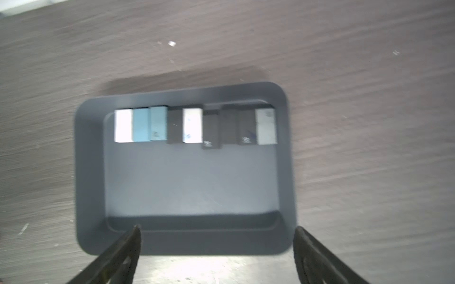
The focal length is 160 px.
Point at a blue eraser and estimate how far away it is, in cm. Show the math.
Location: (139, 113)
Endpoints: (140, 108), (140, 141)
Size in pixels = 141 - 108 = 33 px
Real size ≈ 4.5 cm
Depth = focal length × real size / size in pixels = 160 × 4.5 / 33 = 21.8 cm
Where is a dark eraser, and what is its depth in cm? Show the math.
Location: (247, 115)
Endpoints: (238, 127), (256, 127)
Size in pixels = 256 - 238 = 18 px
Real size ≈ 2.4 cm
Depth = focal length × real size / size in pixels = 160 × 2.4 / 18 = 21.3 cm
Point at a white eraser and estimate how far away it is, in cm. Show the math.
Location: (124, 114)
Endpoints: (123, 109), (123, 142)
Size in pixels = 142 - 109 = 33 px
Real size ≈ 4.5 cm
Depth = focal length × real size / size in pixels = 160 × 4.5 / 33 = 21.8 cm
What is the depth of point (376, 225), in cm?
20.4
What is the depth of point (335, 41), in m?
0.220
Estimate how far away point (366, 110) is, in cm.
21.1
